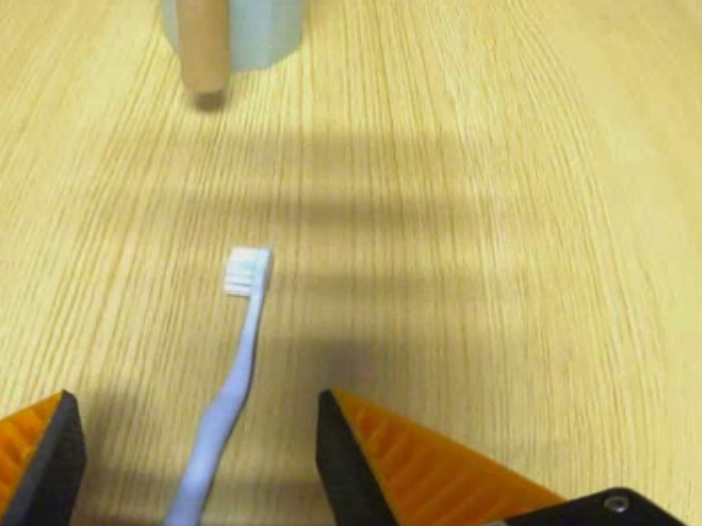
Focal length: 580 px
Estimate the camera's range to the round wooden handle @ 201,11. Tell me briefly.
About 19.1 centimetres.
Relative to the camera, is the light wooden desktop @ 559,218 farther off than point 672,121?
nope
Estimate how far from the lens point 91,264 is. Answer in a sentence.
I'd say 19.8 centimetres.
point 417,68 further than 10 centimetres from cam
yep
